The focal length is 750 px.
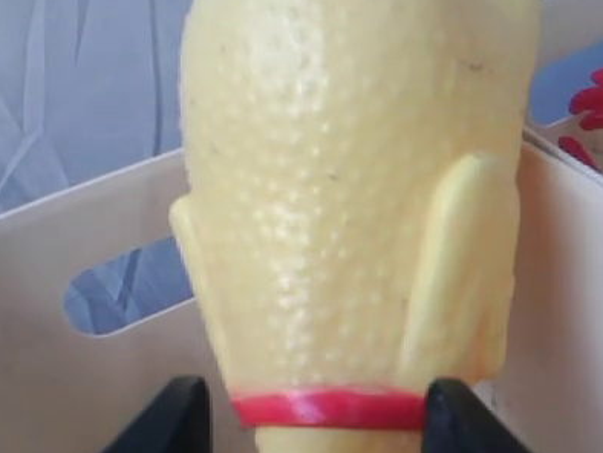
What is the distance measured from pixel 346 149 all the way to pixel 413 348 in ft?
0.14

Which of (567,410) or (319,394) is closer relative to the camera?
(319,394)

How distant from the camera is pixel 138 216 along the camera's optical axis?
0.23m

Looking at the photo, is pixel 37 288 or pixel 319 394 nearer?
pixel 319 394

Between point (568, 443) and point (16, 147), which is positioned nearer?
point (568, 443)

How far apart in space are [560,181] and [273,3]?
8.1cm

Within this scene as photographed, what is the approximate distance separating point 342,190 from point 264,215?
0.059 feet

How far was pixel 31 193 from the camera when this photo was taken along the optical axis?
1.503 ft

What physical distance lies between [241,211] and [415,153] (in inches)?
1.54

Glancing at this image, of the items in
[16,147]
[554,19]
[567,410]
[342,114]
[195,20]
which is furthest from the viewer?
[16,147]

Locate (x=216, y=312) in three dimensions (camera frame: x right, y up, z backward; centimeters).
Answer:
(-1.9, -1.9, -16.9)

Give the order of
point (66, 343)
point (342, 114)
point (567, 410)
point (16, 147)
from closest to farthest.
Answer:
point (342, 114), point (567, 410), point (66, 343), point (16, 147)

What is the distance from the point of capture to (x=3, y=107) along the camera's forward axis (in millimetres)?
421

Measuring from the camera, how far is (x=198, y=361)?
0.25m

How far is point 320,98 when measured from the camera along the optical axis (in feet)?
0.50

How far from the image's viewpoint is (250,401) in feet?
0.53

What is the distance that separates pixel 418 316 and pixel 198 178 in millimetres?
59

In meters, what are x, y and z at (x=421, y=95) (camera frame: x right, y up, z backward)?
(0.024, 0.026, -0.152)

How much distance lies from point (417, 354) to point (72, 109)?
0.33 m

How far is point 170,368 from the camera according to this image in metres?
0.25

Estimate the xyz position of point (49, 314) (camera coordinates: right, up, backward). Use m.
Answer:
(-0.075, -0.026, -0.225)

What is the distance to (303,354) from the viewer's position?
0.15m

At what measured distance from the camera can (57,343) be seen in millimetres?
229
